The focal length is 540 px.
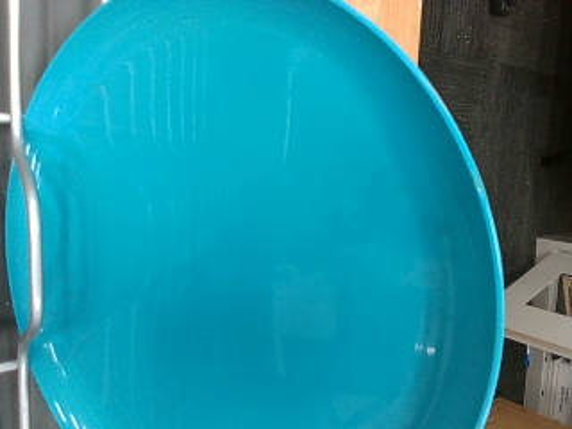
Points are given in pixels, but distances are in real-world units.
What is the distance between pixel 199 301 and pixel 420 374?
7.6cm

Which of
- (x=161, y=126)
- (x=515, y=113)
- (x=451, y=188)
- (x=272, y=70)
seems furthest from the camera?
(x=515, y=113)

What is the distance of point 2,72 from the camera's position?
0.21 m

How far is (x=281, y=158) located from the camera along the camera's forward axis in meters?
0.16

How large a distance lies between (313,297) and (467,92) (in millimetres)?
1430

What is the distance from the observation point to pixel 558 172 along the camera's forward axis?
1756 millimetres

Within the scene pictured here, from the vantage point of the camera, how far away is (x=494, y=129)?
154.8cm

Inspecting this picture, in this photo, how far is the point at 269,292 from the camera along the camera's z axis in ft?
0.55

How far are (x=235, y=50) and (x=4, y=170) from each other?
0.360 ft

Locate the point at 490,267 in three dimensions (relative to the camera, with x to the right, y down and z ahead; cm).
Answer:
(4.4, 1.2, 12.4)

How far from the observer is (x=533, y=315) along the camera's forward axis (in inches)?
56.88

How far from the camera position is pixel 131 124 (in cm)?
18.3

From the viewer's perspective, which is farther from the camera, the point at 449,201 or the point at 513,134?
the point at 513,134

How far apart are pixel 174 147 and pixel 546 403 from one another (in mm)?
1912

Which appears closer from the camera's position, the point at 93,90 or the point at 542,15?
the point at 93,90

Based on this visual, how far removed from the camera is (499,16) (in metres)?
1.51

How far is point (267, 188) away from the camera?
0.17 metres

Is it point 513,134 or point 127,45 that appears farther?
point 513,134

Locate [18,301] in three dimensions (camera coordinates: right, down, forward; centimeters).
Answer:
(-10.3, 3.3, 20.5)

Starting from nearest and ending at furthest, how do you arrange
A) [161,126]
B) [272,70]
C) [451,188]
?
1. [451,188]
2. [272,70]
3. [161,126]

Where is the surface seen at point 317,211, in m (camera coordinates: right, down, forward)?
(0.006, 0.000, 0.156)

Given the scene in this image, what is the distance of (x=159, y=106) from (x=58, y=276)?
0.07 meters

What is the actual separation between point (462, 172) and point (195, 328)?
0.10 meters
